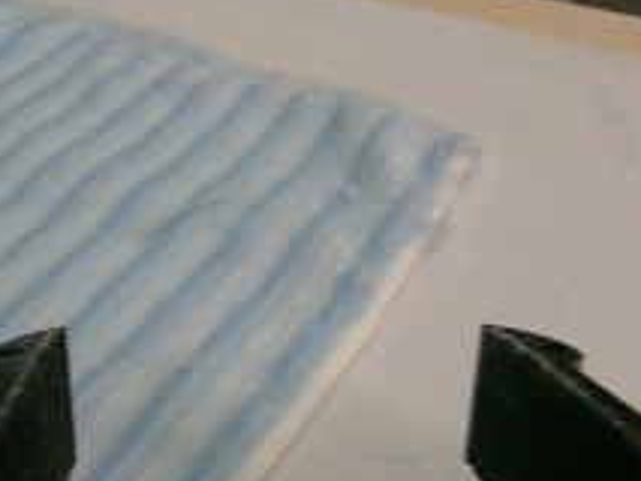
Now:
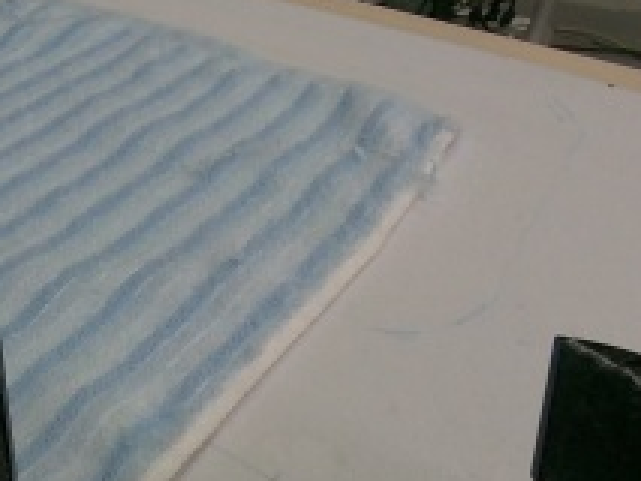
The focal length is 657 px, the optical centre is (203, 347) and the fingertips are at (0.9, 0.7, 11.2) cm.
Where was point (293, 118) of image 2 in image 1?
[271, 145]
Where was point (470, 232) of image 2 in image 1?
[491, 304]
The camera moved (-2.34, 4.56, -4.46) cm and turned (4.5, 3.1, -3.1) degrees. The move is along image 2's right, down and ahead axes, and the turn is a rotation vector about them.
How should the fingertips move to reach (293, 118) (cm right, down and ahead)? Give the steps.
Match in image 1: (271, 145)
Lens distortion: small
Without the rotation = (271, 145) rotated by (-4.5, -3.1, 3.1) degrees = (243, 204)
Parallax in y = 204 − 118 = 86 px
Pixels from centre = 204 − 347 = -143 px
Depth = (focal length × move down − pixels from centre × move ahead) / parallax = (657 × 4.56 − (-143) × (-4.46)) / 86 = (2995.92 − 637.78) / 86 = 2358.14 / 86 = 27.4 cm
Right of the camera = (x − centre x) × depth / focal length = (293 − 203) × 27.4 / 657 = 3.8 cm
Down from the camera = (y − centre y) × depth / focal length = (118 − 347) × 27.4 / 657 = -9.6 cm
Offset = (right, down, depth) − fingertips = (3.8, -9.6, 27.4) − (0.9, 0.7, 11.2) = (2.9, -10.3, 16.2) cm
Would closing now pinch that exact spot? no
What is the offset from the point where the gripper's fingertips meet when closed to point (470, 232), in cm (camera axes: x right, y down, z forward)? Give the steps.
Match in image 1: (491, 304)
Lens distortion: small
Without the rotation = (491, 304) rotated by (-4.5, -3.1, 3.1) degrees = (450, 370)
Parallax in y = 370 − 232 = 138 px
Pixels from centre = 370 − 347 = 23 px
Depth = (focal length × move down − pixels from centre × move ahead) / parallax = (657 × 4.56 − 23 × (-4.46)) / 138 = (2995.92 − (-102.58)) / 138 = 3098.5 / 138 = 22.5 cm
Right of the camera = (x − centre x) × depth / focal length = (470 − 203) × 22.5 / 657 = 9.1 cm
Down from the camera = (y − centre y) × depth / focal length = (232 − 347) × 22.5 / 657 = -3.9 cm
Offset = (right, down, depth) − fingertips = (9.1, -3.9, 22.5) − (0.9, 0.7, 11.2) = (8.2, -4.6, 11.3) cm
Would closing now pinch that exact spot? no
